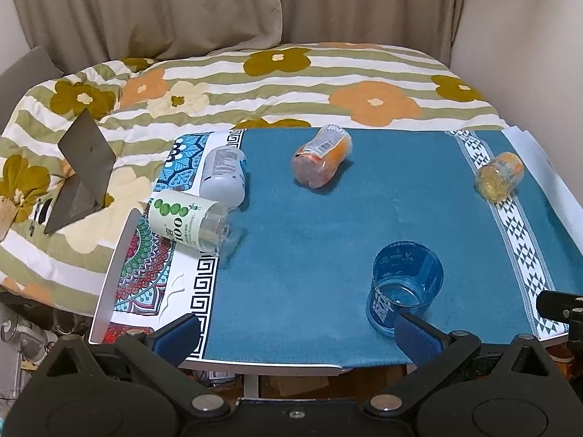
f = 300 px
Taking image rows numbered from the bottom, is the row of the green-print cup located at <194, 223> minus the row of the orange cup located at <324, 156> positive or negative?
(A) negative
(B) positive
(A)
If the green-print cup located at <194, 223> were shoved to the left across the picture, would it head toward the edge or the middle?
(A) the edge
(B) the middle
(A)
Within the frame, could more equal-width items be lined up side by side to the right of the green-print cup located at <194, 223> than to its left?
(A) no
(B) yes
(B)
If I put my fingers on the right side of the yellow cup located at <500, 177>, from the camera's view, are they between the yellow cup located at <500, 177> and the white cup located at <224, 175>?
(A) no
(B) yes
(A)
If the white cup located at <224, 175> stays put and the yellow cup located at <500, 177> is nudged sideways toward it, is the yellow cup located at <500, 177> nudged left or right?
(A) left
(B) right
(A)
